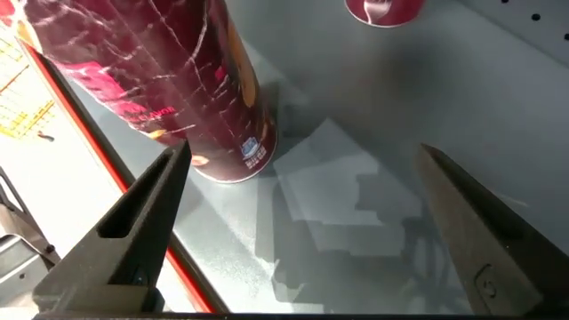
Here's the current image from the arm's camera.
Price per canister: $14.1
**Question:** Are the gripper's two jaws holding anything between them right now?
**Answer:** No, there is nothing held between the jaws.

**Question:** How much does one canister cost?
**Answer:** $14.1

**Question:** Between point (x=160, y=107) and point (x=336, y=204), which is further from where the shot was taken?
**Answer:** point (x=336, y=204)

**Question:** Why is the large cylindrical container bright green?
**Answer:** It isn't green; it's dark red.

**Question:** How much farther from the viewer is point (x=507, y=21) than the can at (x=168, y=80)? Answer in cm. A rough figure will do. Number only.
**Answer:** 15

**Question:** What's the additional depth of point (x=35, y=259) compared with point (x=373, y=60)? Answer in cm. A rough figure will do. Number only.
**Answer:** 11

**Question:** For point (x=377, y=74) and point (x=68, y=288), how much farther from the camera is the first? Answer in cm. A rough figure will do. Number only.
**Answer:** 18

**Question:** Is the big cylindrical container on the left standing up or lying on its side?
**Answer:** Standing up

